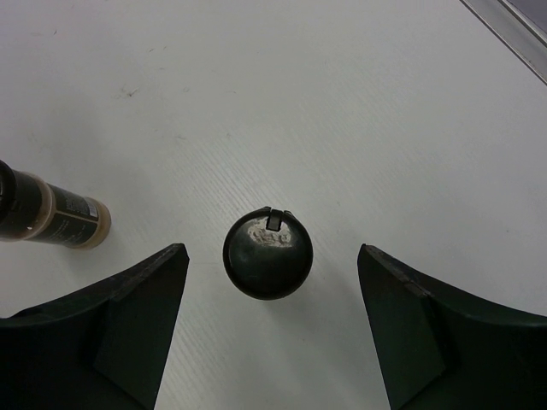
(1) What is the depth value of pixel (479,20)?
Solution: 29.0 centimeters
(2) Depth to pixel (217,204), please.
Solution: 26.0 centimeters
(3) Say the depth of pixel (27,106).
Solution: 28.0 centimeters
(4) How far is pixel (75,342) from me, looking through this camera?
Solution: 6.8 centimeters
